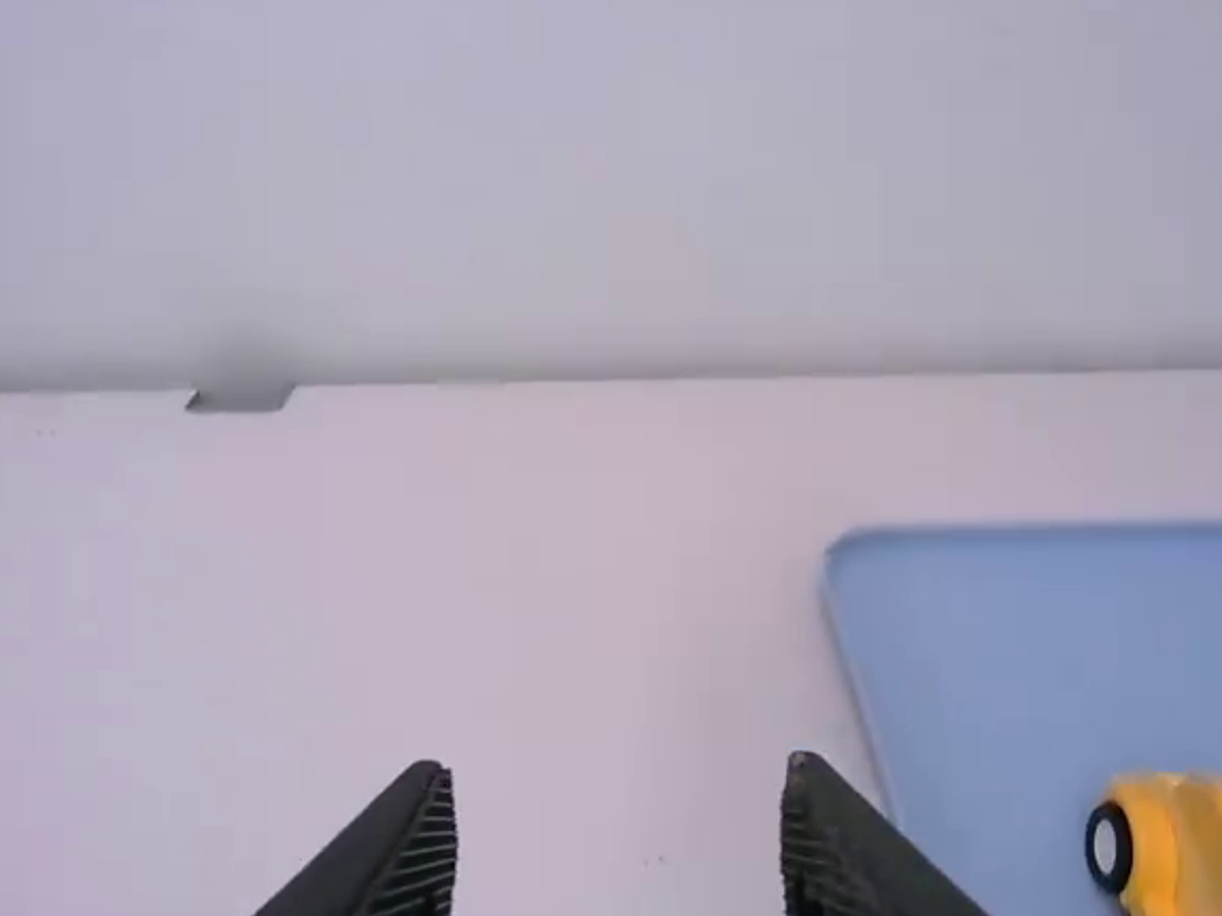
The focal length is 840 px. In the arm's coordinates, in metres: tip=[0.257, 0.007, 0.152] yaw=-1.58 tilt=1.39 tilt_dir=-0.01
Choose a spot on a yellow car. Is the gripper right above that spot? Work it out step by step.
Yellow car: pixel (1191, 849)
Spot straight below the gripper: below the picture
Gap right in the picture ~ 0.176 m
Gap up in the picture ~ 0.086 m
Picture right, in the arm's axes = (cos(yaw), sin(yaw)) = (cos(-1.58), sin(-1.58)) = (-0.009, -1.000)
Picture up, in the arm's axes = (-sin(yaw), cos(yaw)) = (1.000, -0.009)
Move = gap right * picture right + gap up * picture up = 0.176 * (-0.009, -1.000) + 0.086 * (1.000, -0.009) = (0.084, -0.177) m
Target = tip + move = (0.257, 0.007) + (0.084, -0.177) = (0.341, -0.170) m
Distance to move = sqrt(0.084**2 + (-0.177)**2) = 0.196 m
Lined up (within 0.02 m)? 0.196 >= 0.02, so no
